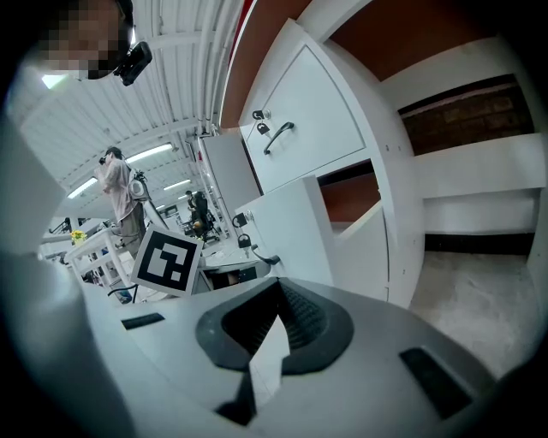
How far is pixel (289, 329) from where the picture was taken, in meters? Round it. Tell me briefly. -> The camera is separated from pixel (289, 329) by 0.08 m.
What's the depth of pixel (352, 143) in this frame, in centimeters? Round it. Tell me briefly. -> Relative to the camera, pixel (352, 143) sits at a depth of 13 cm.
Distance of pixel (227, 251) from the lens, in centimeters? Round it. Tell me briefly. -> Pixel (227, 251) sits 162 cm from the camera.
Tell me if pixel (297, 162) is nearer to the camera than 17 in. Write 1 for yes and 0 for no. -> 1
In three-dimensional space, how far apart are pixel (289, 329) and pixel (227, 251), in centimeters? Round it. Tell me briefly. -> The actual distance between pixel (289, 329) and pixel (227, 251) is close to 172 cm.
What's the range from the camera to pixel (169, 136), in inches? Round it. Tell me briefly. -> In camera coordinates, pixel (169, 136) has a depth of 90 in.
